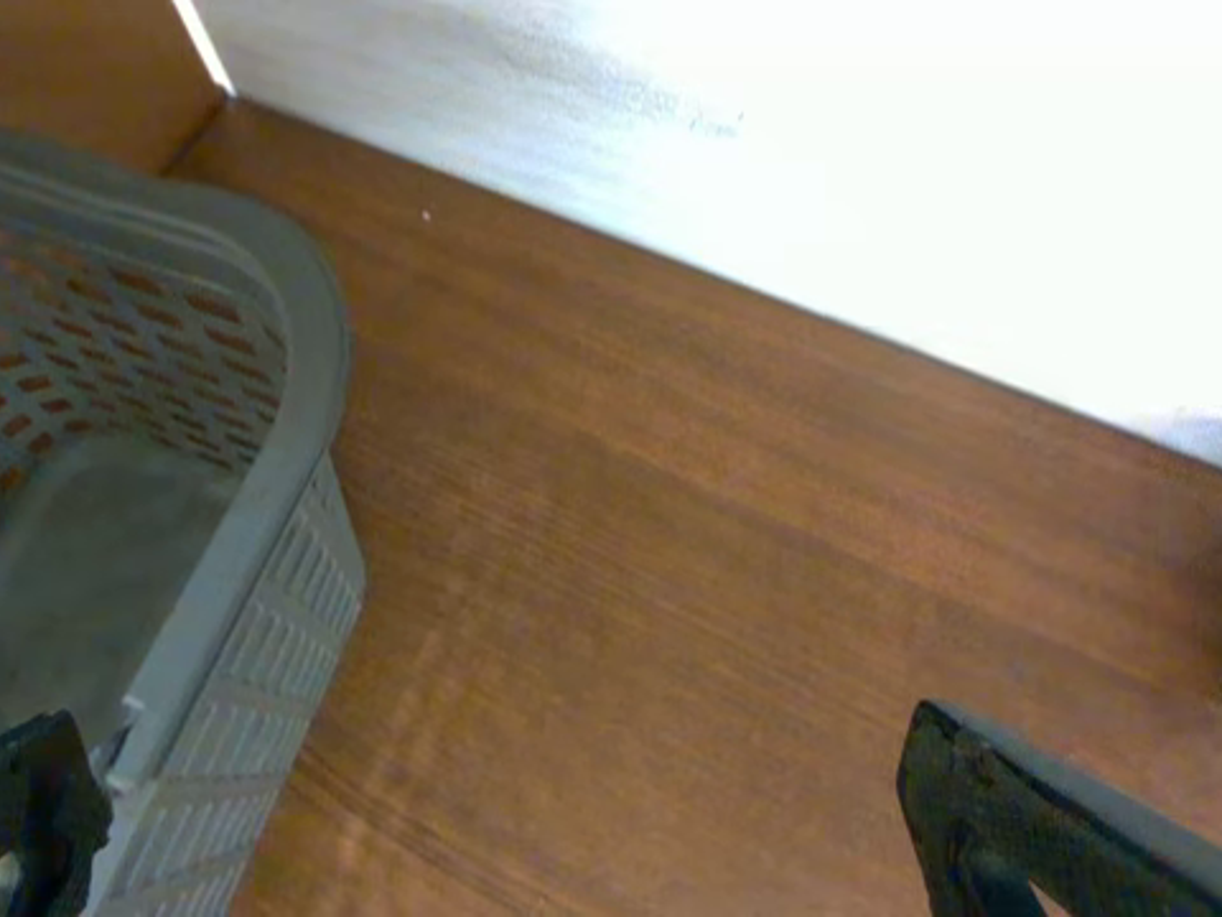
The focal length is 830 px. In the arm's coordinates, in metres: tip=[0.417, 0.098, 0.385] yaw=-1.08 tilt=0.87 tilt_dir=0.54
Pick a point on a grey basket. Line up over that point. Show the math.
Grey basket: at (21, 345)
Spot straight below the gripper: (542, 804)
Gap right in the image ≈ -0.274 m
Gap up in the image ≈ 0.224 m
Image right, in the arm's axes = (cos(yaw), sin(yaw)) = (cos(-1.08), sin(-1.08)) = (0.471, -0.882)
Image up, in the arm's axes = (-sin(yaw), cos(yaw)) = (0.882, 0.471)
Move = gap right * image right + gap up * image up = -0.274 * (0.471, -0.882) + 0.224 * (0.882, 0.471) = (0.069, 0.347) m
Goal = tip + move = (0.417, 0.098) + (0.069, 0.347) = (0.486, 0.445) m
Distance to move = sqrt(0.069^2 + 0.347^2) = 0.354 m
Lined up before the move (within 0.02 m)? 0.354 >= 0.02, so no
